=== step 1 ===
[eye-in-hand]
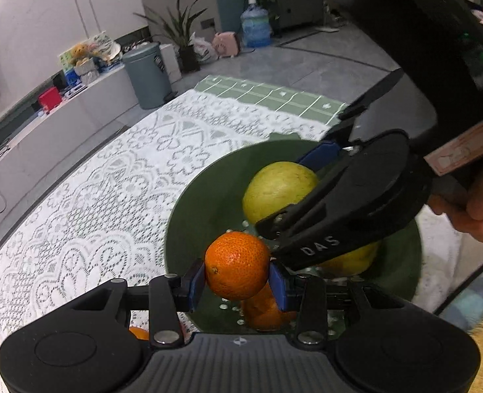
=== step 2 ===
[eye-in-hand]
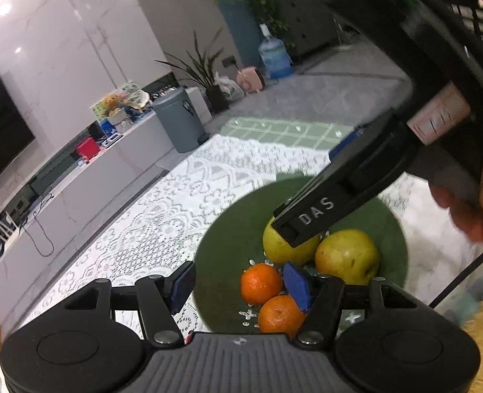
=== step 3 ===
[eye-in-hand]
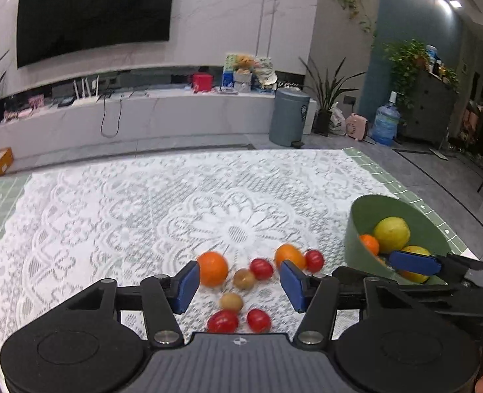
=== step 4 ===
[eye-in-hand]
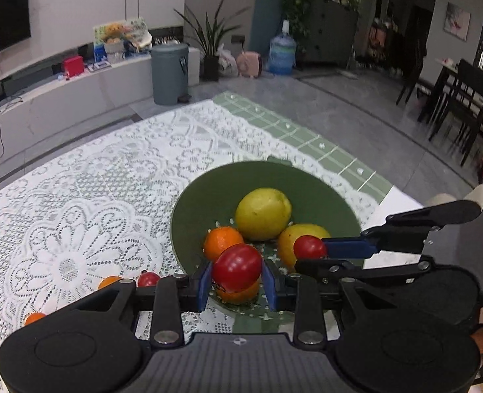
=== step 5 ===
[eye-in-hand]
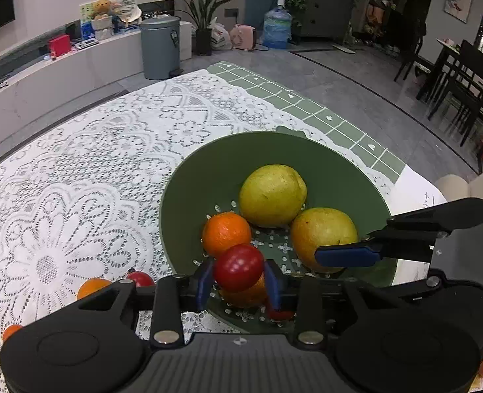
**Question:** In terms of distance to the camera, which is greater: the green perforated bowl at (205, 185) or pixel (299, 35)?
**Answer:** pixel (299, 35)

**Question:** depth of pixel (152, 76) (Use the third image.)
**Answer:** 1.651m

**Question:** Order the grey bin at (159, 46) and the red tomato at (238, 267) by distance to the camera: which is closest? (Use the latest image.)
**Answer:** the red tomato

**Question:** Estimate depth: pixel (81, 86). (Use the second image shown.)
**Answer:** 1.377m

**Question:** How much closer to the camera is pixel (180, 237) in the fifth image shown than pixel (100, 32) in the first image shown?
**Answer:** 1.073m

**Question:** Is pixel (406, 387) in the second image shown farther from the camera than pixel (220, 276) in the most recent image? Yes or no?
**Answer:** no

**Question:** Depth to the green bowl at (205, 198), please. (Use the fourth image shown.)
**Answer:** 0.280m

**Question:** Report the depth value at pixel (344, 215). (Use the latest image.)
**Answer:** 0.220m

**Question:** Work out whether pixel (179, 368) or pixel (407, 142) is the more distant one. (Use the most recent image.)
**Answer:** pixel (407, 142)

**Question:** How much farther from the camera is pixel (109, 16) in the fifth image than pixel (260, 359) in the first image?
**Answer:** 1.077m

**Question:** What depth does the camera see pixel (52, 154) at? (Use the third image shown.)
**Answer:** 1.390m

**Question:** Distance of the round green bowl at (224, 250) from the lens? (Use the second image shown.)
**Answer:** 0.261m

